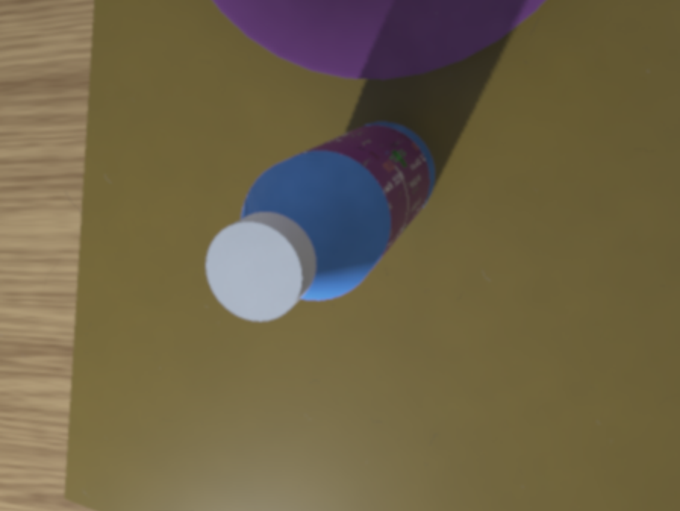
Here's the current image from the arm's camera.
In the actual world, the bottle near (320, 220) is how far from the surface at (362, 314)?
6.5in
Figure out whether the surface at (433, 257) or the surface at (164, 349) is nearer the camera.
the surface at (433, 257)
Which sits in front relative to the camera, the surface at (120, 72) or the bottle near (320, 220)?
the bottle near (320, 220)
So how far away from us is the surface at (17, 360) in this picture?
18.4in
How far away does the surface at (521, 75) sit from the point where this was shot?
13.1in
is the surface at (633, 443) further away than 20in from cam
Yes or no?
no
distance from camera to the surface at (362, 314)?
15.3in
